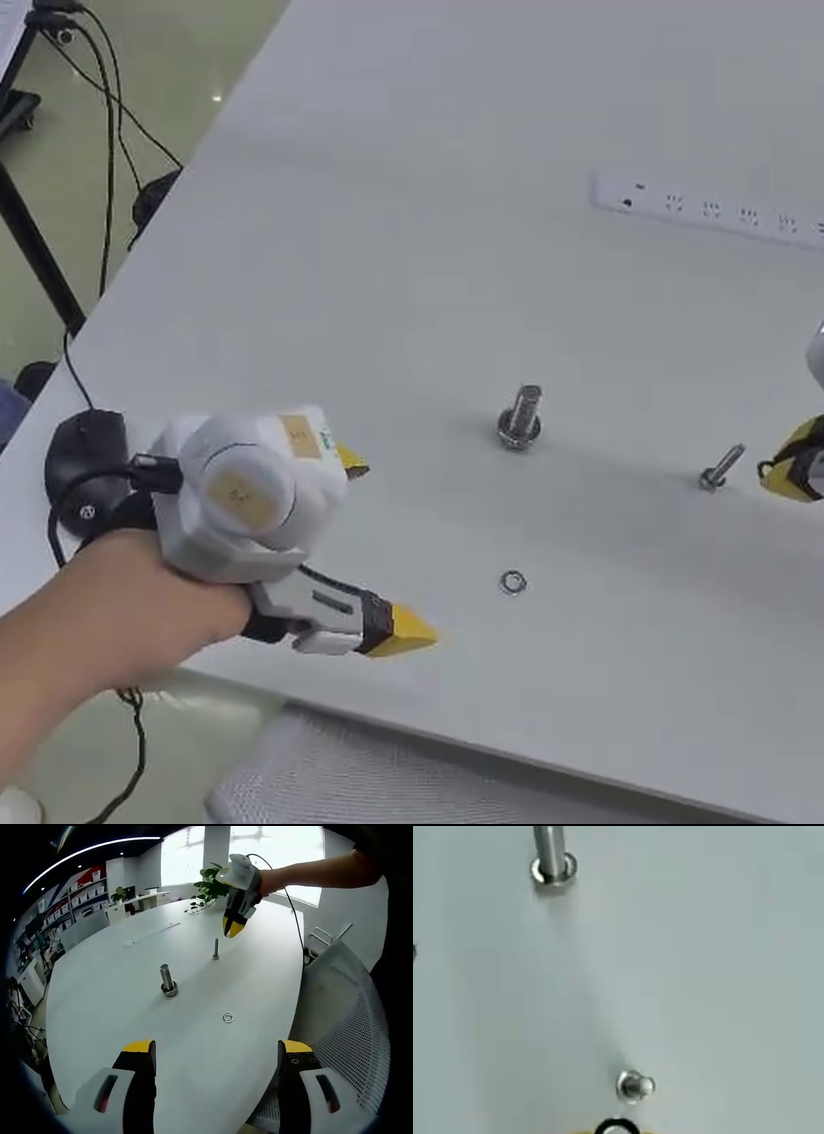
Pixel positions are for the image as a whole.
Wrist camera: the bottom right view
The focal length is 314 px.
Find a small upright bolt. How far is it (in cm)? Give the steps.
Pixel: (633, 1082)
Edges: (616, 1086), (655, 1086)
Size in pixels = 655 - 616 = 39 px
Actual size ~ 2.4 cm
Depth = focal length * actual size / size in pixels = 314 * 2.4 / 39 = 19.3 cm
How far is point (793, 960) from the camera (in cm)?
22.5
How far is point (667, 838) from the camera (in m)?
0.254
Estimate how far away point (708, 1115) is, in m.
0.189
